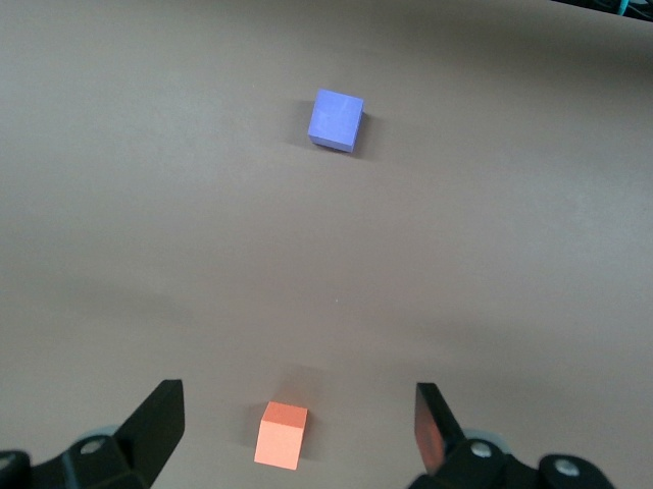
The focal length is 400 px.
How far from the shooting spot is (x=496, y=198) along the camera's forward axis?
56.0cm

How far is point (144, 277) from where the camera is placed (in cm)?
59.5

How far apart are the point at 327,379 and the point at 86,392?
38.1cm

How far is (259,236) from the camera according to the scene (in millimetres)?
581

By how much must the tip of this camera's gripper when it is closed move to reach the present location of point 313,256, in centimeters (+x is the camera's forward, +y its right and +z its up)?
(41.6, -1.2, 4.5)

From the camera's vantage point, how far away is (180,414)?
14.9cm

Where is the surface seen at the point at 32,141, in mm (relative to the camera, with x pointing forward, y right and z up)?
(583, -443, 157)

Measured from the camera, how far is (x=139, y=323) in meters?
0.602

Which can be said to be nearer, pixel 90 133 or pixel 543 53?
pixel 543 53

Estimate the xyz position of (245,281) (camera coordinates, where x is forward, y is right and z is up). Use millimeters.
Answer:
(588, -124, -53)

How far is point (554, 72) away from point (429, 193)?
9.35 inches

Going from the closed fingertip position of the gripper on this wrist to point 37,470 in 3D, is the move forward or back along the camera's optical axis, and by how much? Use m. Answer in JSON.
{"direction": "back", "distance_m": 0.060}

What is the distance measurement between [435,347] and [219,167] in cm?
41.3

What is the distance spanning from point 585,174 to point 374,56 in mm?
340

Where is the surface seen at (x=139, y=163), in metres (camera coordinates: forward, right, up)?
(0.579, -0.280, 0.122)

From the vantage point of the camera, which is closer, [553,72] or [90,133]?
[553,72]

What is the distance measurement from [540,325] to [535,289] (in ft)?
0.177

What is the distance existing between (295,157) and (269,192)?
62mm

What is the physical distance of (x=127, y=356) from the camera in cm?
60.8

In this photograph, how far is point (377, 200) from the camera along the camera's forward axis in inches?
22.36

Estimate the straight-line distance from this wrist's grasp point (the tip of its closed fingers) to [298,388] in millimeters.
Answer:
465

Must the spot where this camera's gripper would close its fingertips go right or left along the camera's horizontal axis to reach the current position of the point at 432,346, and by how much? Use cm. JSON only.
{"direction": "right", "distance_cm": 16.3}

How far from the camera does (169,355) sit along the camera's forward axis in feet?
1.983

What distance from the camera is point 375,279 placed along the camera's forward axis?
1.899ft

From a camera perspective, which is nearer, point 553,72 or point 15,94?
point 553,72
